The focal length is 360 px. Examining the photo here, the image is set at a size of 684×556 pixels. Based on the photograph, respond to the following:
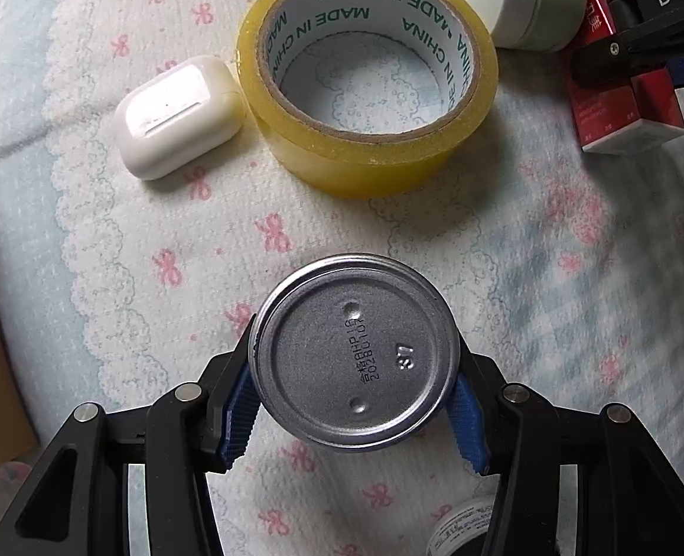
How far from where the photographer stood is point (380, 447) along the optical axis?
0.290 ft

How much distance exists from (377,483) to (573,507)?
0.103 meters

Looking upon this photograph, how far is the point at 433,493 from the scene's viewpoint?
14.0cm

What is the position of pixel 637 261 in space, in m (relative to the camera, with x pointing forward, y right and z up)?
(0.144, 0.153, 0.003)

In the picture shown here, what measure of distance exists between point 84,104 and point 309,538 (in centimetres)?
23.5

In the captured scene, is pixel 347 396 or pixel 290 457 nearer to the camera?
pixel 347 396

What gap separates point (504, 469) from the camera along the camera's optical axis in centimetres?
6.6

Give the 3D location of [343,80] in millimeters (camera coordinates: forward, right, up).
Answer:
(143, 0, 86)

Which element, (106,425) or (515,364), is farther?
(515,364)

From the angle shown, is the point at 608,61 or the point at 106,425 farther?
the point at 608,61

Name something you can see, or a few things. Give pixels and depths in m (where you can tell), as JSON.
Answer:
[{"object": "silver can", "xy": [357, 352], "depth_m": 0.088}, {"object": "small white-labelled bottle", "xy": [463, 544]}, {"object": "yellow tape roll", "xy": [368, 86], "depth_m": 0.143}, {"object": "white earbud case", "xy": [176, 124], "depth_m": 0.124}]

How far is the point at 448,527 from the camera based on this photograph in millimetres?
128

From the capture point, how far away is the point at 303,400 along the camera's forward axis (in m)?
0.087

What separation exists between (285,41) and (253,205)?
2.79 inches

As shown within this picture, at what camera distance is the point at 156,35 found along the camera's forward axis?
0.137 meters

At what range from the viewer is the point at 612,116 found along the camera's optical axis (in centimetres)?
11.1

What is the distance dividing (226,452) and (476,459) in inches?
2.12

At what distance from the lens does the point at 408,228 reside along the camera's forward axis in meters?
0.143
